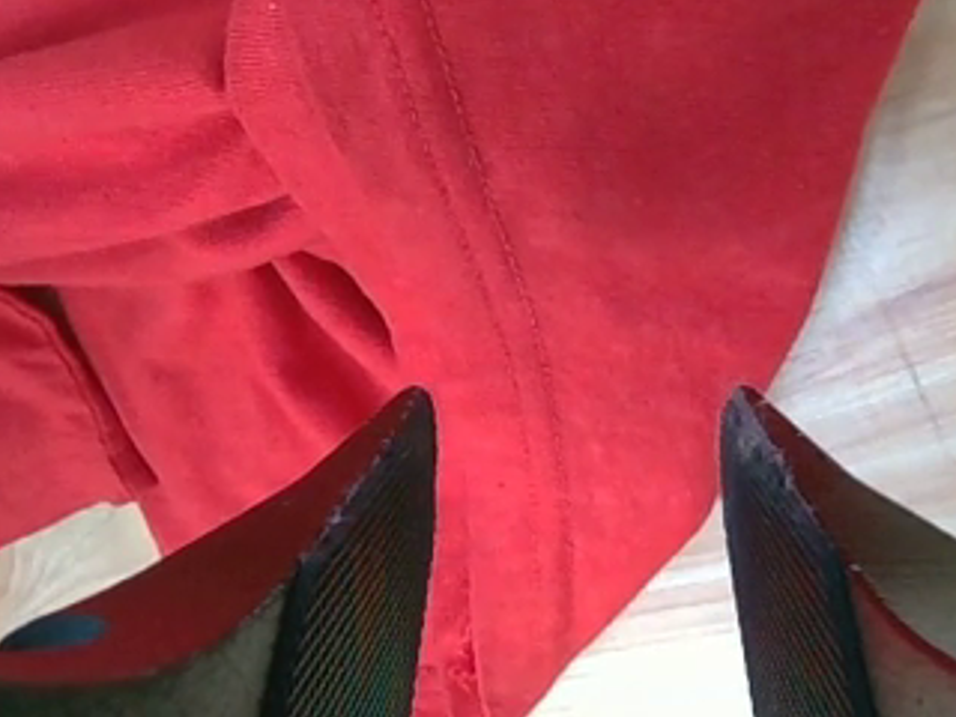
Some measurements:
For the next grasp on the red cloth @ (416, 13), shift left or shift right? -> It's left for the red cloth @ (416, 13).
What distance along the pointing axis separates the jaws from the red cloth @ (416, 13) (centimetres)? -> Approximately 4.7 cm.
